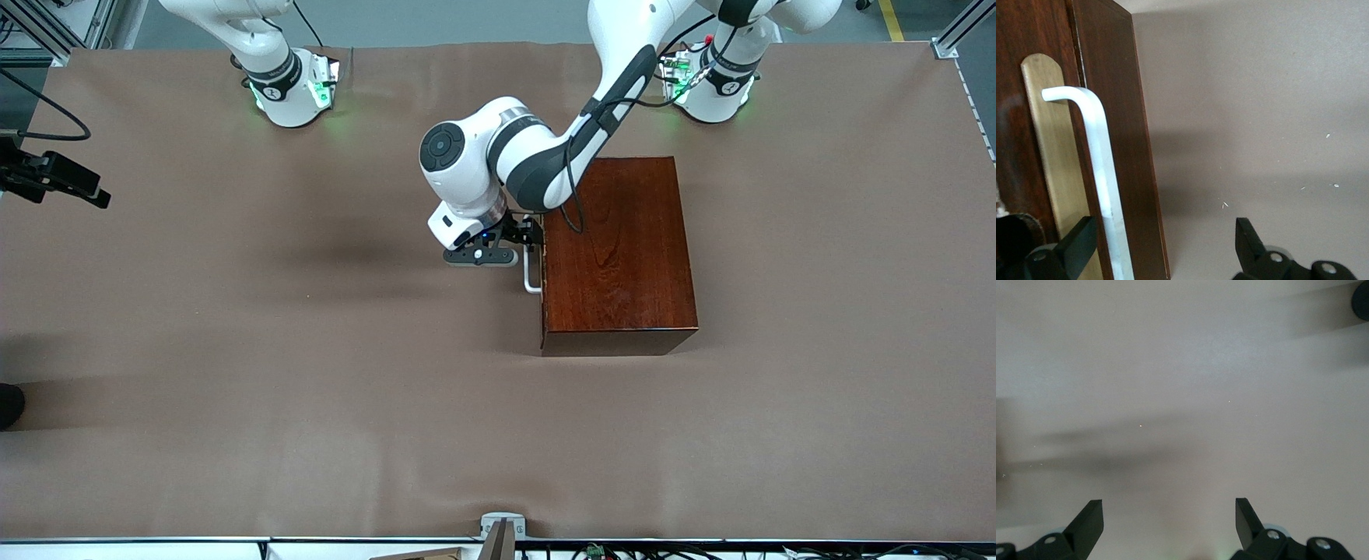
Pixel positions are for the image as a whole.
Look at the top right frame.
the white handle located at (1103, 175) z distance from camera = 13.8 centimetres
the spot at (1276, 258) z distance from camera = 10.4 centimetres
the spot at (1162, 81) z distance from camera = 28.1 centimetres
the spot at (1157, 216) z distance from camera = 30.0 centimetres
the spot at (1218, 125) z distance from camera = 27.3 centimetres
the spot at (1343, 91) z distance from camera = 23.6 centimetres
